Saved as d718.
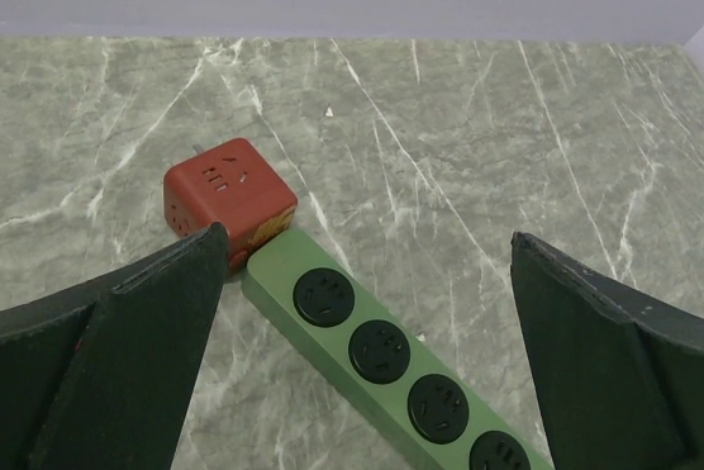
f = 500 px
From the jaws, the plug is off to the left as seen in the photo.
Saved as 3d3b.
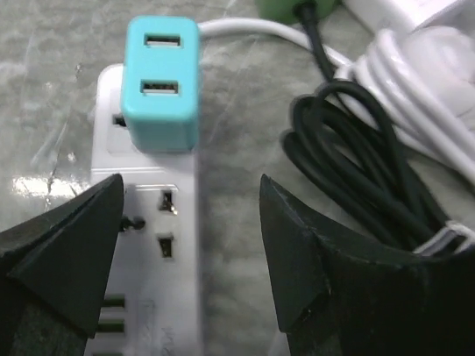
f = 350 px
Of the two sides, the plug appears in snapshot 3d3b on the left.
